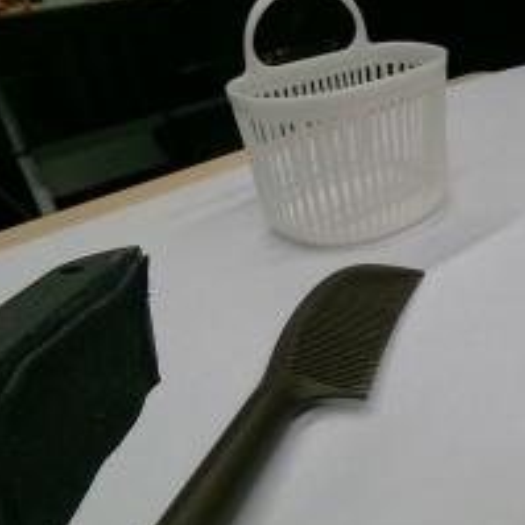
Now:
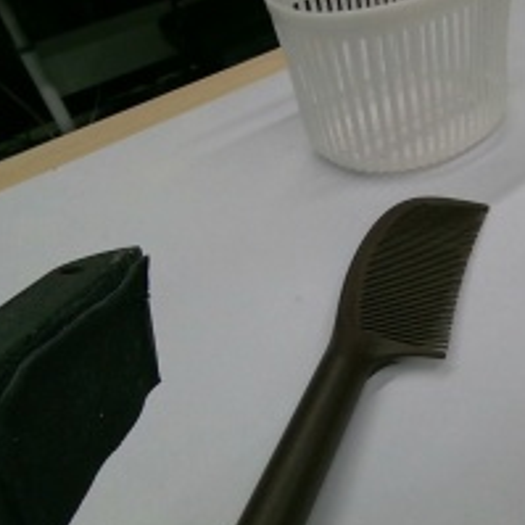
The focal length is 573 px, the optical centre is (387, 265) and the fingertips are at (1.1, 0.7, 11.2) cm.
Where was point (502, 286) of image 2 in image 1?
[429, 338]
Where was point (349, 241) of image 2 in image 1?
[291, 301]
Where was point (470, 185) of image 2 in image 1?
[409, 255]
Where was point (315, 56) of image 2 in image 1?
[272, 140]
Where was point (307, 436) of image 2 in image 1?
[223, 466]
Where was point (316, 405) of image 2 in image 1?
[235, 439]
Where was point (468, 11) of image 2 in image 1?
[407, 105]
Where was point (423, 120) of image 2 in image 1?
[369, 200]
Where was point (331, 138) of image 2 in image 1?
[284, 215]
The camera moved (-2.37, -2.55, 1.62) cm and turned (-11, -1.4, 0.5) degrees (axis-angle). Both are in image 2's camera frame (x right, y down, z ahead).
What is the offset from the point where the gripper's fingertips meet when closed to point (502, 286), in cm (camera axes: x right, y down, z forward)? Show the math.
Match in image 1: (429, 338)
Lens distortion: small
Corrected for the turn = (429, 338) rotated by (11, 1.4, -0.5) degrees = (443, 227)
Disparity in x = 443 - 502 = -59 px
Pixels from centre = 443 - 387 = 56 px
Depth = (focal length * move right - pixels from centre * move ahead) / disparity = (573 * (-2.37) - 56 * 1.62) / (-59) = (-1358.01 - 90.72) / (-59) = -1448.73 / (-59) = 24.6 cm
Right of the camera = (x - centre x) * depth / focal length = (502 - 387) * 24.6 / 573 = 4.9 cm
Down from the camera = (y - centre y) * depth / focal length = (286 - 265) * 24.6 / 573 = 0.9 cm
Offset = (right, down, depth) - fingertips = (4.9, 0.9, 24.6) - (1.1, 0.7, 11.2) = (3.8, 0.2, 13.4) cm
If I closed now, would that point be between the fingertips? no
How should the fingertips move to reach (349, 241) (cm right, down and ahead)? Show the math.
Match in image 1: (291, 301)
Lens distortion: small
Corrected for the turn = (291, 301) rotated by (11, 1.4, -0.5) degrees = (305, 191)
Disparity in y = 191 - 241 = -50 px
Pixels from centre = 191 - 265 = -74 px
Depth = (focal length * move down - pixels from centre * move ahead) / disparity = (573 * (-2.55) - (-74) * 1.62) / (-50) = (-1461.15 - (-119.88)) / (-50) = -1341.27 / (-50) = 26.8 cm
Right of the camera = (x - centre x) * depth / focal length = (349 - 387) * 26.8 / 573 = -1.8 cm
Down from the camera = (y - centre y) * depth / focal length = (241 - 265) * 26.8 / 573 = -1.1 cm
Offset = (right, down, depth) - fingertips = (-1.8, -1.1, 26.8) - (1.1, 0.7, 11.2) = (-2.9, -1.8, 15.6) cm
If I closed now, would that point be between the fingertips? no
